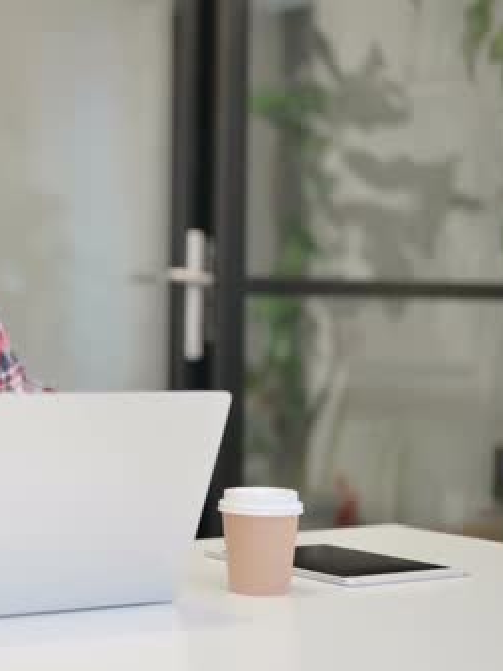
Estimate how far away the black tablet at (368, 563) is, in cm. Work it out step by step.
Edges: (295, 545), (460, 576)
Actual span ≈ 13.4 cm
Apparent span = √((460 - 295)² + (576 - 545)²) = 168 px
Focal length ≈ 3870 px
Depth = focal length · actual span / apparent span = 3870 · 13.4 / 168 = 308.7 cm
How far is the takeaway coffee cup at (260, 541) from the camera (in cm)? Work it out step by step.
Edges: (260, 486), (260, 596)
Actual span ≈ 8.4 cm
Apparent span = 596 - 486 = 110 px
Depth = focal length · actual span / apparent span = 3870 · 8.4 / 110 = 295.5 cm
